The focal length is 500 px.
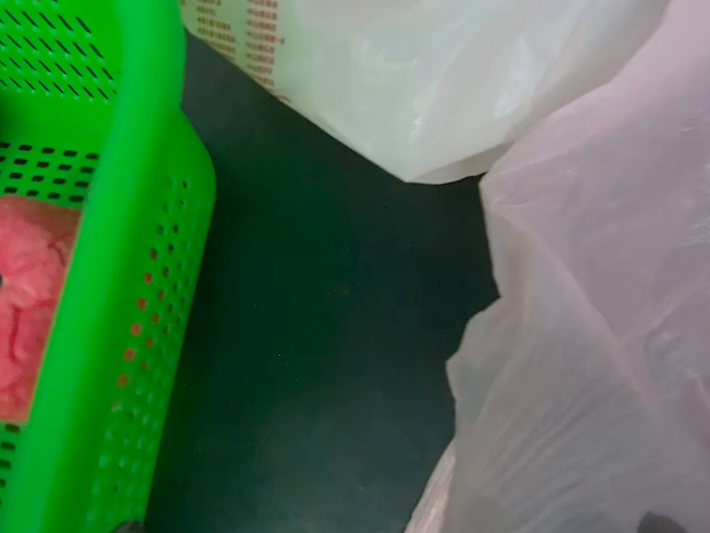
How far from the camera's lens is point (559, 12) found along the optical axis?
0.510 feet

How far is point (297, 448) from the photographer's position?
20.1cm

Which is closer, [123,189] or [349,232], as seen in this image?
[123,189]

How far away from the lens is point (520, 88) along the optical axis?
6.27 inches

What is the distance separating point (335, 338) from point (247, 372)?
0.040 metres

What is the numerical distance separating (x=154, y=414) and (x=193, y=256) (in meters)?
0.057

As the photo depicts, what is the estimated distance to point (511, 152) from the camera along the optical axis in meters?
0.157

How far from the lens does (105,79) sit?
20.1 centimetres

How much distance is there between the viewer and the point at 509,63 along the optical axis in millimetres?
158

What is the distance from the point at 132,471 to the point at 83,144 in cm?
14.3

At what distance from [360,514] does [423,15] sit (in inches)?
6.64

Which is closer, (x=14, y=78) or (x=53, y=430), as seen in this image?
(x=53, y=430)

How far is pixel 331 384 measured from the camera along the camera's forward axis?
20.4 cm

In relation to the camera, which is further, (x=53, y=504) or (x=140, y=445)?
(x=140, y=445)

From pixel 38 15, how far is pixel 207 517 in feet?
0.609

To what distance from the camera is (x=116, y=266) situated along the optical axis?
0.124 meters

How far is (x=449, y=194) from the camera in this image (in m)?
0.211

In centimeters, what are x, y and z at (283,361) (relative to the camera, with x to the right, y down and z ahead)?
(-3.0, 3.7, 20.9)

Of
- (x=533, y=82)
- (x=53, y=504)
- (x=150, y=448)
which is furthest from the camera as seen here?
(x=150, y=448)

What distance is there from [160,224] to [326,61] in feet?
0.240

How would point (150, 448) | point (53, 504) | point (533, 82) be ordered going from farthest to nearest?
point (150, 448), point (533, 82), point (53, 504)

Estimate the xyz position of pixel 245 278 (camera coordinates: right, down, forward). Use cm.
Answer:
(-4.7, 0.5, 21.9)

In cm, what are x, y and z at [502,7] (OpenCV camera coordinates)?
(4.7, -7.6, 15.7)
